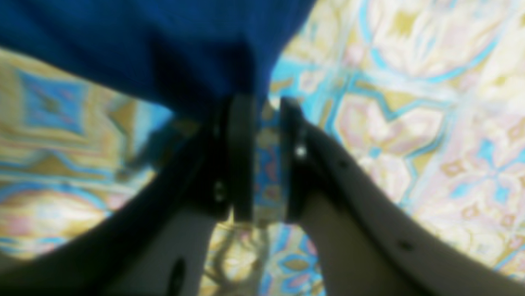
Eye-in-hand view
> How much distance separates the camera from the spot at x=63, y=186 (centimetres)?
about 16.5 cm
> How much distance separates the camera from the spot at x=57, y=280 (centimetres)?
about 4.8 cm
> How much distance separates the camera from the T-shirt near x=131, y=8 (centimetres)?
about 12.5 cm
